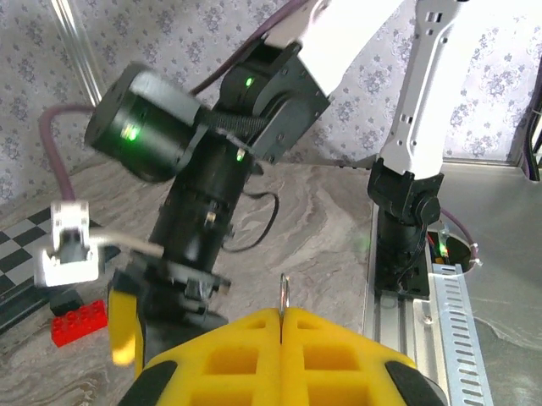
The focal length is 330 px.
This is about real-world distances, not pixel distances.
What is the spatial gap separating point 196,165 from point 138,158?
44 mm

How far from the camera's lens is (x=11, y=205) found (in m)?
0.71

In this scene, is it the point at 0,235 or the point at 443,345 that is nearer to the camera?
the point at 443,345

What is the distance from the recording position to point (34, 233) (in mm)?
542

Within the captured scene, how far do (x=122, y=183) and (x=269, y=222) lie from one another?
0.37m

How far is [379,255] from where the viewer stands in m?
0.49

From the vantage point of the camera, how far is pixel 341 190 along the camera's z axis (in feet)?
2.16

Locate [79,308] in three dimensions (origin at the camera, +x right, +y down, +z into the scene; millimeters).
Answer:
(-264, 141, 443)

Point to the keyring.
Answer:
(284, 288)

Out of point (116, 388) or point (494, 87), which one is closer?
point (116, 388)

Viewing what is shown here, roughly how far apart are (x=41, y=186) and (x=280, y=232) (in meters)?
0.60

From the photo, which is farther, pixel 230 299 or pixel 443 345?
pixel 230 299

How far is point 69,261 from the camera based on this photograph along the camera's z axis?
0.675 ft

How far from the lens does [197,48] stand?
0.75 m

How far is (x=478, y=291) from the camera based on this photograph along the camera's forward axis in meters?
0.44

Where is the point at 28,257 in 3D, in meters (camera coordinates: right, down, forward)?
(-0.371, 0.081, 0.493)

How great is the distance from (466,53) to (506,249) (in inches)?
12.30

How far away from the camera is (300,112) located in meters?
0.25
